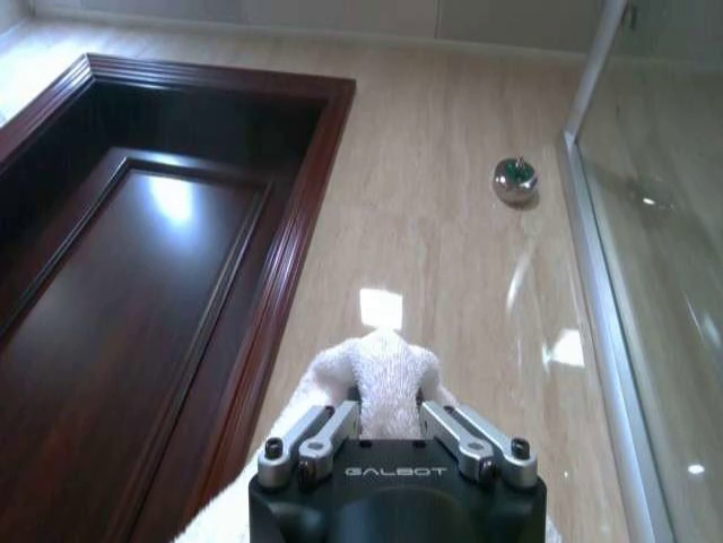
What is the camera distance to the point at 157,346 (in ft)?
2.366

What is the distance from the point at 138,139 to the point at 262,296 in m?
0.760

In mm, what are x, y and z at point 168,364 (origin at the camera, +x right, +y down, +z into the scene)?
(-376, 125, 697)

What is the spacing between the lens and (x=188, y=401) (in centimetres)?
65.6

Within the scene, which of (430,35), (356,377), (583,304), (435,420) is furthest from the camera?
(430,35)

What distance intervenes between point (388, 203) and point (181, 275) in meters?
0.475

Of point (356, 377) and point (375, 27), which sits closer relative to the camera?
point (356, 377)

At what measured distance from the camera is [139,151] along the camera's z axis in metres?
1.073

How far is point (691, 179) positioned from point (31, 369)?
1131mm

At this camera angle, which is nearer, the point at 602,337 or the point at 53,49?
the point at 602,337

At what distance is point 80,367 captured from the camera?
70.3 cm

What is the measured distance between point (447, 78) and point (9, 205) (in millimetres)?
1128

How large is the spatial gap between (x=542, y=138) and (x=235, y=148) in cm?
82.3

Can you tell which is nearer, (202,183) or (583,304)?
(583,304)

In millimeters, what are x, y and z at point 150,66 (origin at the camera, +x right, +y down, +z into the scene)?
(-625, -462, 1059)

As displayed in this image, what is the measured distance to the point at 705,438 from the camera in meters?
0.429

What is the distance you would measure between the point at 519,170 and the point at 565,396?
0.395m

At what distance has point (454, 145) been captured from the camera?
0.881 metres

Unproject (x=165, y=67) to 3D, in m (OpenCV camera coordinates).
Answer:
(-0.578, -0.456, 1.052)

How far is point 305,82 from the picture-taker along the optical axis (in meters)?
1.003

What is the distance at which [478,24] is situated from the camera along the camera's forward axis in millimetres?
1082

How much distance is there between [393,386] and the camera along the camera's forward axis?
0.197 metres

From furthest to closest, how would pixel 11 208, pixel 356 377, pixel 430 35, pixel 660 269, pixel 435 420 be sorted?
1. pixel 430 35
2. pixel 11 208
3. pixel 660 269
4. pixel 356 377
5. pixel 435 420
